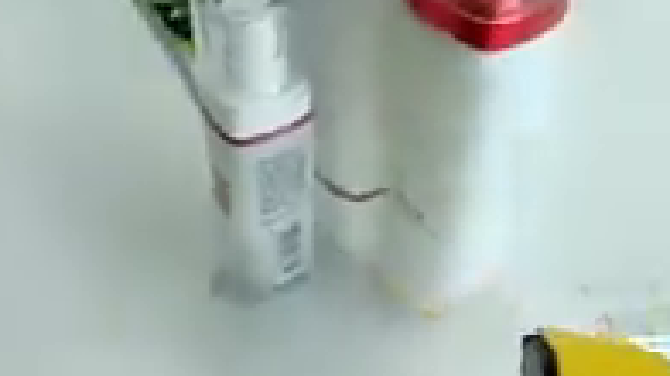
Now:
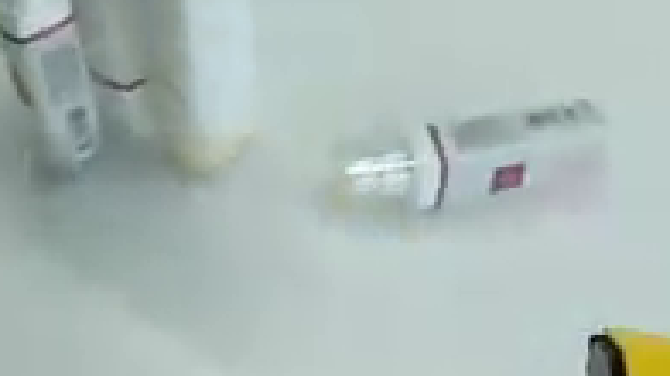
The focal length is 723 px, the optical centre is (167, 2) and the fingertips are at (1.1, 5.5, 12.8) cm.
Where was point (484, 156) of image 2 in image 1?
out of view
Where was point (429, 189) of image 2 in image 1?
out of view
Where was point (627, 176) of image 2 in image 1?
out of view
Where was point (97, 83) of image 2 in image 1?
[320, 190]
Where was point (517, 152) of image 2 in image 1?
out of view
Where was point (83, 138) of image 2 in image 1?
[291, 258]
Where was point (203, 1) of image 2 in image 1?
[503, 129]
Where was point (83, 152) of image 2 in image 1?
[288, 273]
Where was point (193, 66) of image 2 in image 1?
[462, 202]
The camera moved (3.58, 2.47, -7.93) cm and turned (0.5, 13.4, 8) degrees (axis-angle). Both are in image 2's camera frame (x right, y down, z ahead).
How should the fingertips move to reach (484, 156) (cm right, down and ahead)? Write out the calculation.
Same point in image 1: out of view, so can't triangulate
Depth ≈ 26.9 cm
Right of the camera ≈ 12.8 cm
Down from the camera ≈ 6.3 cm
From the fingertips = (right, down, depth) - fingertips = (12.8, 6.3, 26.9) - (1.1, 5.5, 12.8) = (11.7, 0.8, 14.1) cm
If I closed now, would that point be between the fingertips? no
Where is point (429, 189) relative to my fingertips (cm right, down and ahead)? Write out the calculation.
Same point in image 1: out of view, so can't triangulate
Depth ≈ 27.3 cm
Right of the camera ≈ 10.6 cm
Down from the camera ≈ 7.6 cm
From the fingertips = (right, down, depth) - fingertips = (10.6, 7.6, 27.3) - (1.1, 5.5, 12.8) = (9.5, 2.1, 14.5) cm
If I closed now, would that point be between the fingertips? no
